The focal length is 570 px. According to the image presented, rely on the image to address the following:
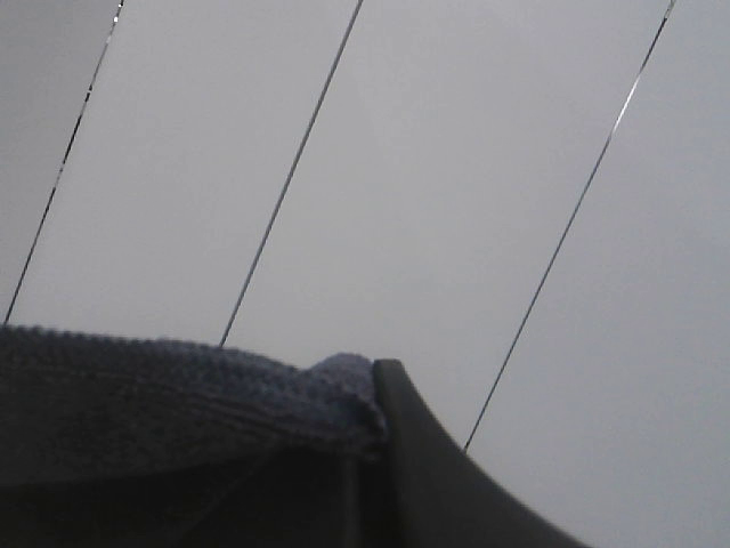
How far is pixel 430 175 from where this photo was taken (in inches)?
29.98

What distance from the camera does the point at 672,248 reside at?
0.730 m

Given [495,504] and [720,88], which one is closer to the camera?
[495,504]

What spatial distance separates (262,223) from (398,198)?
0.194m

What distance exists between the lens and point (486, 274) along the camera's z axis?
76.5 centimetres

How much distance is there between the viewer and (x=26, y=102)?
0.806 m

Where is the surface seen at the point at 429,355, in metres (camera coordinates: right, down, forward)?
(0.089, 0.140, 0.790)

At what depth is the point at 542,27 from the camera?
71.8 centimetres

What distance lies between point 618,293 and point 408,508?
751 millimetres

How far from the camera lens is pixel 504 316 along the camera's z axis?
2.521 ft

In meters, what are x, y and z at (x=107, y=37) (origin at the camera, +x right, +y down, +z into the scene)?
(-0.352, -0.297, 0.788)

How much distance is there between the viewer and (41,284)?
853mm

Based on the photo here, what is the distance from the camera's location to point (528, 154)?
2.435 ft

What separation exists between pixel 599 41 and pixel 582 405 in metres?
0.469

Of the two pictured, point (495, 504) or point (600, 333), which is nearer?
point (495, 504)

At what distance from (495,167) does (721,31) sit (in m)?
0.306

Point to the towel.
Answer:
(148, 388)
